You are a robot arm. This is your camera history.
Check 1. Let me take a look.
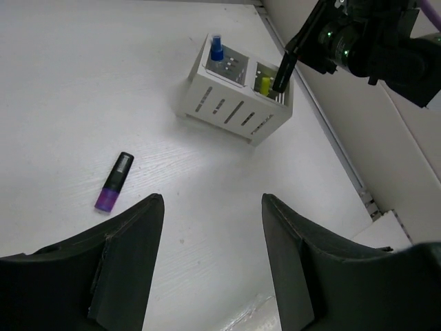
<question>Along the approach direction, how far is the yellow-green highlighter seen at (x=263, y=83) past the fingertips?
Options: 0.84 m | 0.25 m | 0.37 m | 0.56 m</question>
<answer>0.37 m</answer>
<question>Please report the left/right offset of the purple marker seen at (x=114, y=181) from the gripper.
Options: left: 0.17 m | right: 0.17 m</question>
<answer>left: 0.17 m</answer>
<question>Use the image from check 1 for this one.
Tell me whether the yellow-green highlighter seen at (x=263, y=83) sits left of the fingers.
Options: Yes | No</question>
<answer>No</answer>
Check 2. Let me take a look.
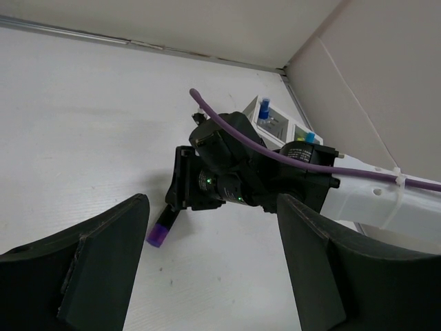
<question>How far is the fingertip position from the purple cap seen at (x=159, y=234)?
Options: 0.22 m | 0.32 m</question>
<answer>0.32 m</answer>
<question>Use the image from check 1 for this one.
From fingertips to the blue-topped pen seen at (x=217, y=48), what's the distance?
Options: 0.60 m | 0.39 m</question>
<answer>0.39 m</answer>
